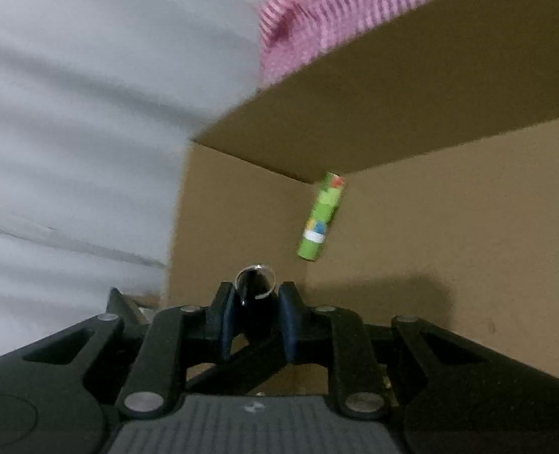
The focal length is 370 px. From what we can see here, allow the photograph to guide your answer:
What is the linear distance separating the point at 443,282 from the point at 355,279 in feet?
0.219

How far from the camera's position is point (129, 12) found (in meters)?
1.049

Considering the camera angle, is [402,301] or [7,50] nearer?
[402,301]

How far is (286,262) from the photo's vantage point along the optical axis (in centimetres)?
26.9

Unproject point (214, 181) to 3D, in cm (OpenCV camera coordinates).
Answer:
(-4.3, -3.0, 24.2)

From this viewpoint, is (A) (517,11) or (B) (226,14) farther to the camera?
(B) (226,14)

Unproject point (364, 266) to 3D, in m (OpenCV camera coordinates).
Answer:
(0.058, 0.027, 0.251)

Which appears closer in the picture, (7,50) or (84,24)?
(7,50)

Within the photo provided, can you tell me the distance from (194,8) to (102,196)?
2.437 ft

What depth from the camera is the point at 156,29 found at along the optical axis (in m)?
1.108

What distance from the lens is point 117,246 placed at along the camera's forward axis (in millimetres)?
1064

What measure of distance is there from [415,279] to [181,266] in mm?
144

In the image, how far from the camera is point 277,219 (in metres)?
0.266

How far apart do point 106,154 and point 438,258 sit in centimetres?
109.7

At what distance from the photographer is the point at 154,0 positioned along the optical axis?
1.081 metres

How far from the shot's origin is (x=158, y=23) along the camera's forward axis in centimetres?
110.7

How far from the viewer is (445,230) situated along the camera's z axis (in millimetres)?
211

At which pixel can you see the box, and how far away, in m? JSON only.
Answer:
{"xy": [475, 250], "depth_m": 0.195}
